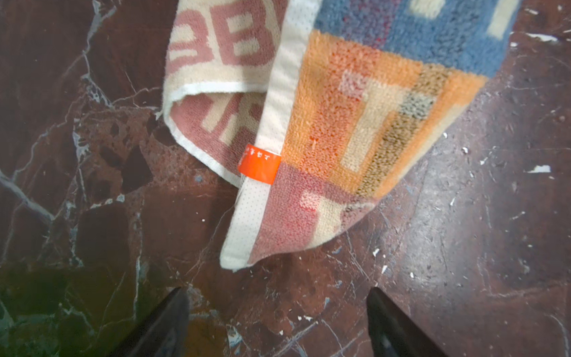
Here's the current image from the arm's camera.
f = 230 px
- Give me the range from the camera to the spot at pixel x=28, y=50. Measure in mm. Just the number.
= 159
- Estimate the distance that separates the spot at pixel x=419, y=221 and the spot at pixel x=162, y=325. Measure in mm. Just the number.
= 146
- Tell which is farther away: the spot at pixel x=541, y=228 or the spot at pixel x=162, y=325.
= spot at pixel x=541, y=228
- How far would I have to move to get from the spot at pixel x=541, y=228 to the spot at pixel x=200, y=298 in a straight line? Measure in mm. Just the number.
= 220
